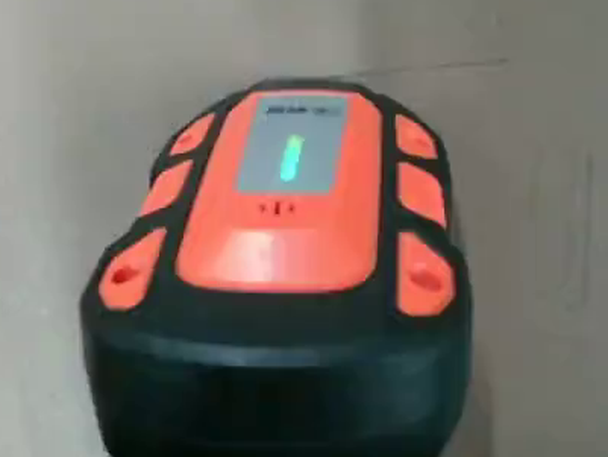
(1) How far back from the lens is the scanner seen at <282, 308>? Roughly is fine.
Solution: Around 0.08 m.
(2) How far back from the lens is point <476, 214>? Roughly is fine.
Solution: Around 0.17 m.
(3) How far back from the lens is point <463, 245>? Roughly is fine.
Solution: Around 0.17 m.
(4) How far back from the lens is point <203, 290>? Roughly is fine.
Solution: Around 0.08 m.
(5) How far back from the lens is point <76, 37>? Roughly is fine.
Solution: Around 0.17 m.
(6) How far back from the lens is point <370, 366>? Roughly is fine.
Solution: Around 0.07 m.
(7) Find the real distance, not the image one, between point <463, 245> and the scanner seen at <282, 308>. Roughly is fine.
Solution: Around 0.11 m.
(8) Depth reading at point <137, 354>? Roughly is fine.
Solution: Around 0.07 m.
